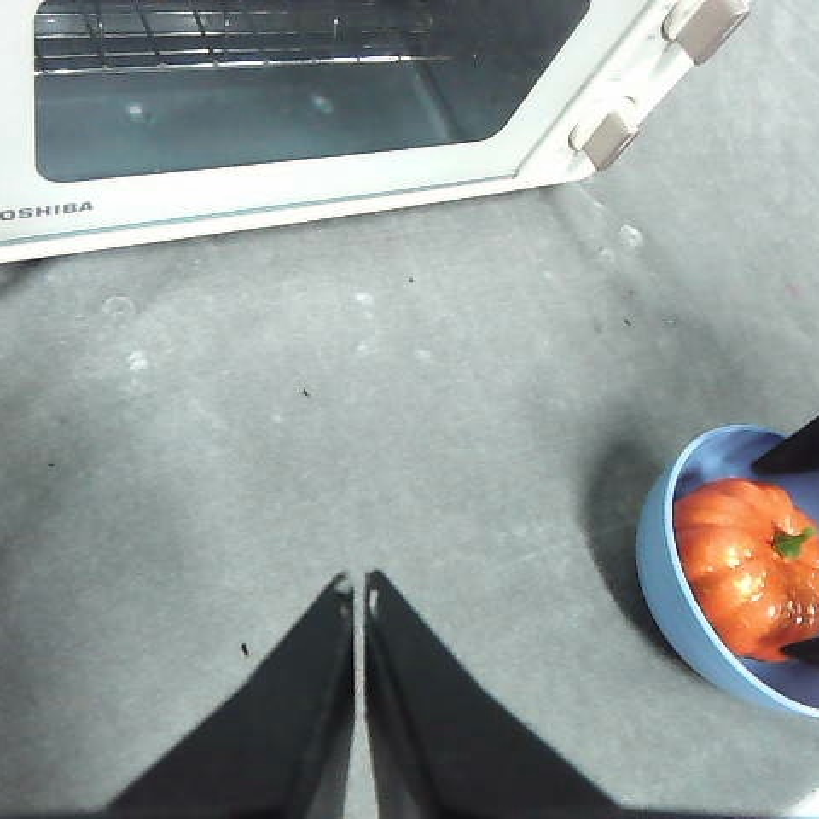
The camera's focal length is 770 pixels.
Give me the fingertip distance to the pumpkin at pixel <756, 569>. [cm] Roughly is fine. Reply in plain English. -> Straight-line range from the fingertips to the pumpkin at pixel <756, 569>: 28 cm.
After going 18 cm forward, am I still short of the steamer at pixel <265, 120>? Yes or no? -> Yes
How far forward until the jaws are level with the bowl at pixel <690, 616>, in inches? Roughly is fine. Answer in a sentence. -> The approach depth from the fingertips to the bowl at pixel <690, 616> is about 7 in.
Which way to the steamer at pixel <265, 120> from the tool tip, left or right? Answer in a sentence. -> The steamer at pixel <265, 120> lies to the gripper's left.
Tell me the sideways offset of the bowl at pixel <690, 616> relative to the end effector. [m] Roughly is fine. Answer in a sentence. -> Lining my fingers up with the bowl at pixel <690, 616> takes a sideways move of 0.14 m to the right.
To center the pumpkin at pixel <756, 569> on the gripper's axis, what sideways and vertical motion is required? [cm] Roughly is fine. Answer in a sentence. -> In gripper coordinates, pointing the fingers straight at the pumpkin at pixel <756, 569> calls for a shift of 17 cm to the right and 12 cm down.
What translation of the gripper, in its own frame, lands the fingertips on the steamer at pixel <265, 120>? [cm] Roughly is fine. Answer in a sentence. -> The TCP reaches the steamer at pixel <265, 120> after a tool-frame translation of 5 cm to the left, 7 cm up and 34 cm forward.
